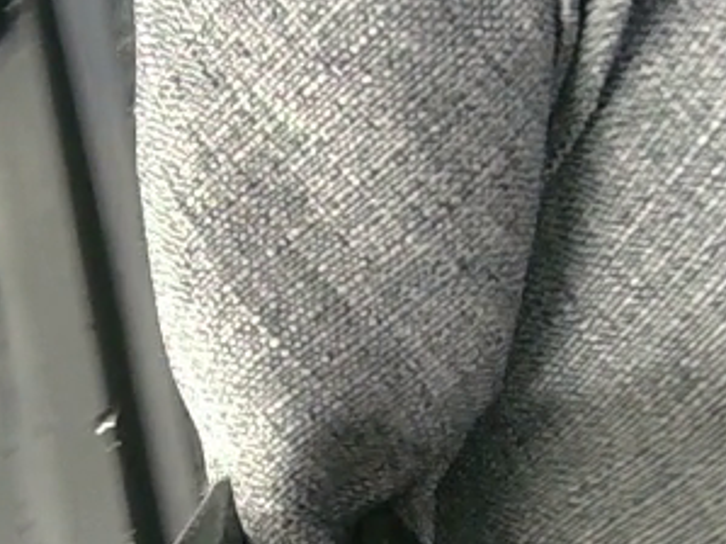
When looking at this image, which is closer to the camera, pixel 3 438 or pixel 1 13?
pixel 1 13

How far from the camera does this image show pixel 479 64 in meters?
0.11

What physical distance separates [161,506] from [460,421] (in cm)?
14.1

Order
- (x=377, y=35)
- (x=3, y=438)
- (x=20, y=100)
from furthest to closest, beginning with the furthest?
(x=3, y=438) > (x=20, y=100) > (x=377, y=35)

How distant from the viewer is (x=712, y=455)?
0.10 meters

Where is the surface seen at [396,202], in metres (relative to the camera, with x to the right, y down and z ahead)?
(0.004, -0.007, 0.108)

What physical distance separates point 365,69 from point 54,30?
161mm

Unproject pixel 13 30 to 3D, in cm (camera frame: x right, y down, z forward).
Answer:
(-9.1, -6.2, 25.1)

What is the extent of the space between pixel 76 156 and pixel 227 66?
0.14 m

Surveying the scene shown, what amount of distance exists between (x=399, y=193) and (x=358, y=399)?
2.4 centimetres

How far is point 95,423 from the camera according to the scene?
0.24m

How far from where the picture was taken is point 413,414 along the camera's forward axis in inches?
4.43

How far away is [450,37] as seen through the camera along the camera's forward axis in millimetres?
105

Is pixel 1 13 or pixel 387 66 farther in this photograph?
pixel 1 13

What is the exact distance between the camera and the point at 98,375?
236mm

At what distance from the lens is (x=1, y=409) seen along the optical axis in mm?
289

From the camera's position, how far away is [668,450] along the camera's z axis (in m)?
0.11

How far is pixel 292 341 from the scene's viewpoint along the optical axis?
112 mm

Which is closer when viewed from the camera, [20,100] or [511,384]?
[511,384]

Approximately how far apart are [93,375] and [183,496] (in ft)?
0.13

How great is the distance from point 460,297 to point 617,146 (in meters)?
0.02

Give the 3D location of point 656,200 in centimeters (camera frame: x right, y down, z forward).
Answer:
(3.2, -0.7, 10.6)

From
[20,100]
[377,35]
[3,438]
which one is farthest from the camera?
[3,438]
